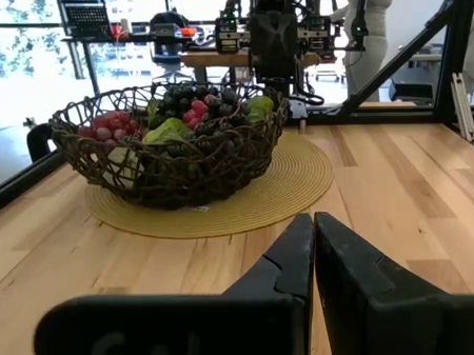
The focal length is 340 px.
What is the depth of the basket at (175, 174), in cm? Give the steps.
Physical size ~ 25.5 cm
Edges: (55, 143), (272, 148)
Size in the image = sqrt((272 - 55)**2 + (148 - 143)**2) = 217 px
Distance = focal length * physical size / size in the image = 340 * 25.5 / 217 = 40.0 cm
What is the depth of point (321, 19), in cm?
55.1
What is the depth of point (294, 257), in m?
0.073
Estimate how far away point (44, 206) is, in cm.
44.6
